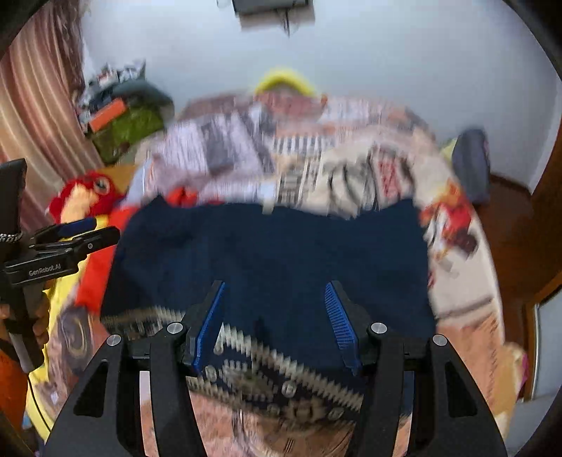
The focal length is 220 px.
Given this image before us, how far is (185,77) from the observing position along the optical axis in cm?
112.3

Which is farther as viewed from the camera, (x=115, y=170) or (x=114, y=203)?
(x=115, y=170)

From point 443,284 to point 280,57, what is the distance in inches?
50.91

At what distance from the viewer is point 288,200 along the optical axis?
375 mm

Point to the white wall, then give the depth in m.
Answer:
(386,64), 0.779 m

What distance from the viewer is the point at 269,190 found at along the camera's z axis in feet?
1.34

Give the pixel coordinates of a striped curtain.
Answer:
(38, 116)

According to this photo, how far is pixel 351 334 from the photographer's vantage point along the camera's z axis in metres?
0.07

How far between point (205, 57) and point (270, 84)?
48.7cm

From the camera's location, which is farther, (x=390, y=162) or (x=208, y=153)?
(x=208, y=153)

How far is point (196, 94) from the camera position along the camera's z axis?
122.9cm

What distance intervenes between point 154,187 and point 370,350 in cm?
55.4

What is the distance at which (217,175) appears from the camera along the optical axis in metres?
0.46

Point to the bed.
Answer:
(467,315)

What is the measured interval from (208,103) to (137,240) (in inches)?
17.63

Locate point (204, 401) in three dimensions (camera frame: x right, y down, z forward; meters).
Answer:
(-0.072, 0.177, 0.167)

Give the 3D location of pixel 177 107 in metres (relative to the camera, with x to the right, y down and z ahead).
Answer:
(-0.734, -0.954, 1.330)

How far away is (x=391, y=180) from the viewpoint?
344 mm

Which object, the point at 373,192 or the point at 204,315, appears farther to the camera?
the point at 373,192

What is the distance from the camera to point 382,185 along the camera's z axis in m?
0.34

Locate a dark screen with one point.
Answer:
(270, 6)
